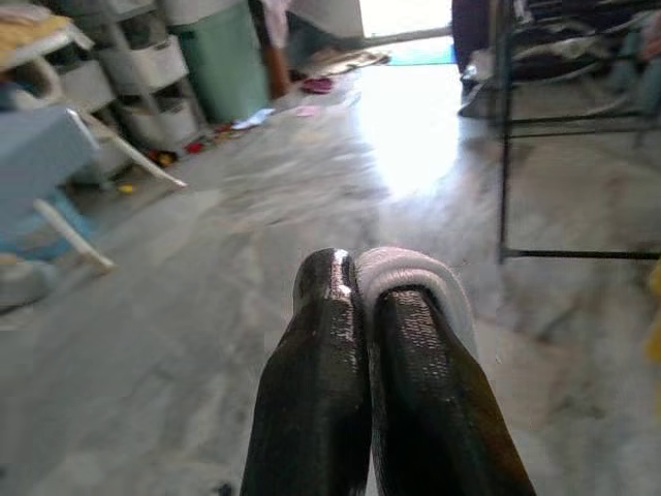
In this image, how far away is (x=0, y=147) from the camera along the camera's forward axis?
1.042 ft

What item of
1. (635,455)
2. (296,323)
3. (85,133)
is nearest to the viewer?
(296,323)

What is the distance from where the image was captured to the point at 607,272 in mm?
1017

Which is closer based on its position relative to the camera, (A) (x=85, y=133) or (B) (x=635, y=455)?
(A) (x=85, y=133)

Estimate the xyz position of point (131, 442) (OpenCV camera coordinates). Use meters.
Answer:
(-0.437, 0.425, 0.905)

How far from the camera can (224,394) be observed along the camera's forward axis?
0.958m

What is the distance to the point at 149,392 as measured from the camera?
3.270 feet

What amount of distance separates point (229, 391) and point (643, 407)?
0.853 metres

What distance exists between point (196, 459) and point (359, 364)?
0.943 metres

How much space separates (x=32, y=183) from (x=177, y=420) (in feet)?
2.447

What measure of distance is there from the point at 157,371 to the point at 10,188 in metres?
0.831

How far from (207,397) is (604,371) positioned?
856mm

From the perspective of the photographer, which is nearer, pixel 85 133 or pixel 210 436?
pixel 85 133

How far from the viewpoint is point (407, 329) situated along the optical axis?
0.067 m

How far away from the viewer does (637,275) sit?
0.995 m

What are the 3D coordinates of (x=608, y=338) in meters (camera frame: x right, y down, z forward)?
(0.591, 0.196, 0.891)

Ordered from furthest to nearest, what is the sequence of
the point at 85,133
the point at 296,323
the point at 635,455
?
the point at 635,455
the point at 85,133
the point at 296,323

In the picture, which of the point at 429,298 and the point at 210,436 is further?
the point at 210,436

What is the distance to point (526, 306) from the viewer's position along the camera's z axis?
0.988 meters

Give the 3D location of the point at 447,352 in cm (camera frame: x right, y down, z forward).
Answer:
(1.7, 1.6, 6.2)

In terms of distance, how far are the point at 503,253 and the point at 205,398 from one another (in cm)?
81.3

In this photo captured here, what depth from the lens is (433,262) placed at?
8.2 centimetres

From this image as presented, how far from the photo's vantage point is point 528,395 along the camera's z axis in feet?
2.768
